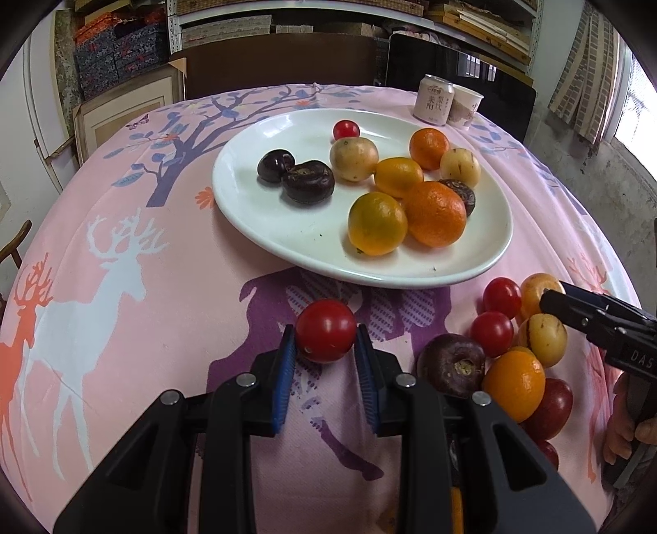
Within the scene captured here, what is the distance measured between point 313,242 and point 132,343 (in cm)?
13.6

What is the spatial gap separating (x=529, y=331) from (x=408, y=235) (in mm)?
109

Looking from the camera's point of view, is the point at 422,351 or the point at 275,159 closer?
the point at 422,351

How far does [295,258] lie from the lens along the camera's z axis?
0.121 meters

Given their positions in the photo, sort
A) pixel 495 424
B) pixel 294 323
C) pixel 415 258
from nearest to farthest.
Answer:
1. pixel 495 424
2. pixel 294 323
3. pixel 415 258

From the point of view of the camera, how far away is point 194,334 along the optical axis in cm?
13.0

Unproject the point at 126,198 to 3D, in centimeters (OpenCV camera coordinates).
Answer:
(-21.0, -7.7, 19.9)

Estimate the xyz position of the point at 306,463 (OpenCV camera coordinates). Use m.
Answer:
(-0.009, 0.092, 0.095)

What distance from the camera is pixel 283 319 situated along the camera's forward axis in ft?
0.463

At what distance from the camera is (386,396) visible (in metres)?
0.074

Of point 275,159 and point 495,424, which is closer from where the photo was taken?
point 495,424

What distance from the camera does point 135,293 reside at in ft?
0.456

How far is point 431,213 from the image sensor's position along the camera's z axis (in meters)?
0.142

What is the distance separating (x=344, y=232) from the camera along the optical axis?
6.81 inches

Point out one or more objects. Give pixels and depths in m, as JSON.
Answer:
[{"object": "white plate", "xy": [267, 222], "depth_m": 0.173}, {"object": "red cherry tomato", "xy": [325, 331], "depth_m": 0.106}, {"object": "dark fruits", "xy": [296, 177], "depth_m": 0.173}]

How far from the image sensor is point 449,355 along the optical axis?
11.3 centimetres

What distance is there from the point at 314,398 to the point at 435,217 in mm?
124
